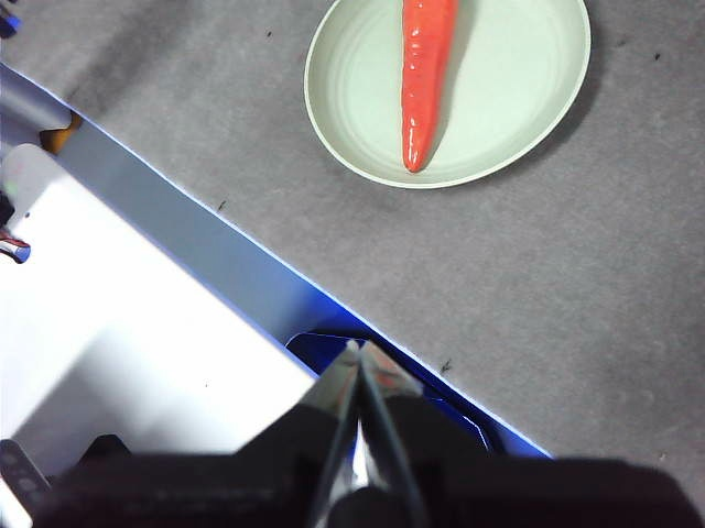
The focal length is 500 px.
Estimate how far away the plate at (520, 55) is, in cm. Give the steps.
True span ≈ 19.2 cm
Edge pixels: (304, 94), (576, 94)
Apparent span = 576 - 304 = 272 px
Distance = focal length · true span / apparent span = 500 · 19.2 / 272 = 35.3 cm
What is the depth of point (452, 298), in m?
0.33
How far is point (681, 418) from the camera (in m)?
0.28
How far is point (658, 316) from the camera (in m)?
0.29
